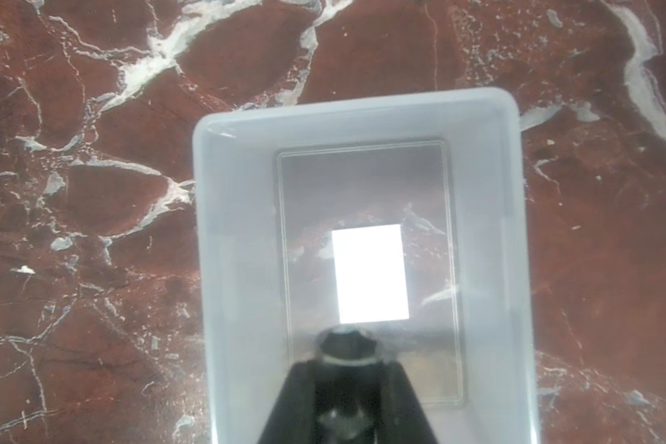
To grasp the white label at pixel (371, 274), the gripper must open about 3.6 centimeters.
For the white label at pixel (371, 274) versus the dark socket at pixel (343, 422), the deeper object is the white label.
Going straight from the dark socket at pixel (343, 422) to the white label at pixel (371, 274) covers 12.4 centimeters.
